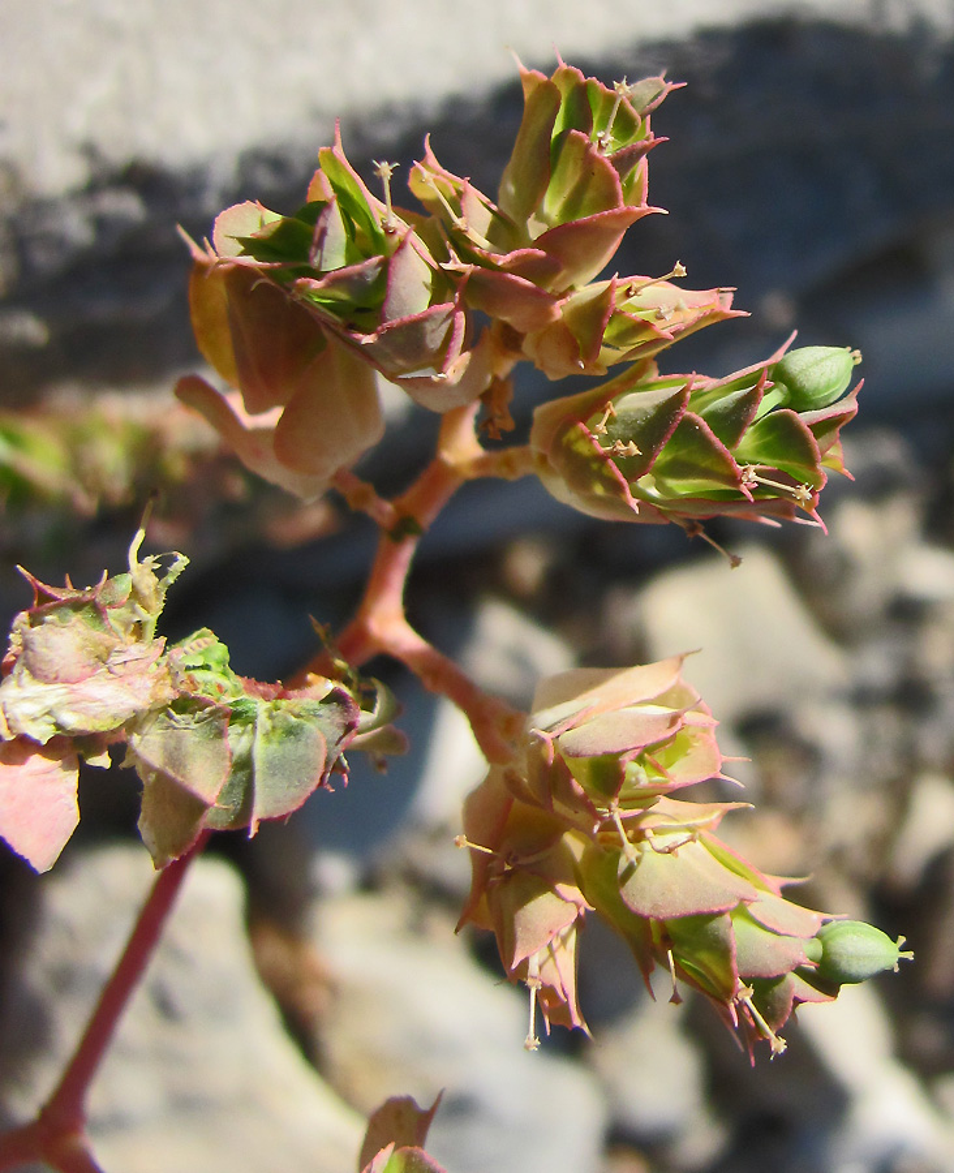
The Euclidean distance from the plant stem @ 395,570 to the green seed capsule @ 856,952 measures 2.4cm.
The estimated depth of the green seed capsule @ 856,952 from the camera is 6.0cm.
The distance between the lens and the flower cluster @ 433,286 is 5.8cm.
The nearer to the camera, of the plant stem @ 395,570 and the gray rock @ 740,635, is the plant stem.
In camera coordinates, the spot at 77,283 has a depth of 9.2cm.
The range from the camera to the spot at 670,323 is 5.9cm.
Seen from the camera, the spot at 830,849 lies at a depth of 14.7cm.
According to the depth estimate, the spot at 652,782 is 6.0cm from the camera.
